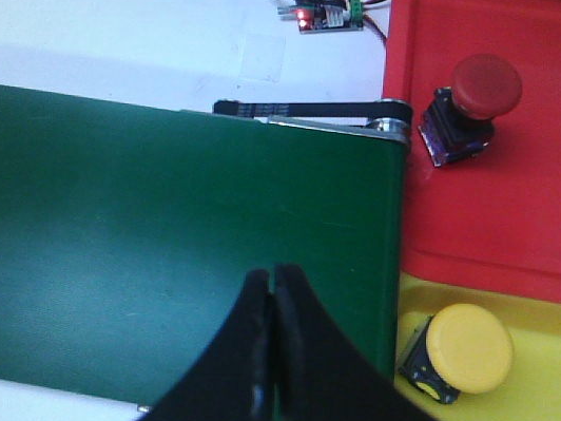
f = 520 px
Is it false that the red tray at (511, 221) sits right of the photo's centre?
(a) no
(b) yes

(a) no

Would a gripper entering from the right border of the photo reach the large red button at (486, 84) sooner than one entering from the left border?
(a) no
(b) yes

(b) yes

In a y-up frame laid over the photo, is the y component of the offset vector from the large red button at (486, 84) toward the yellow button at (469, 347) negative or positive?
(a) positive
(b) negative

(b) negative

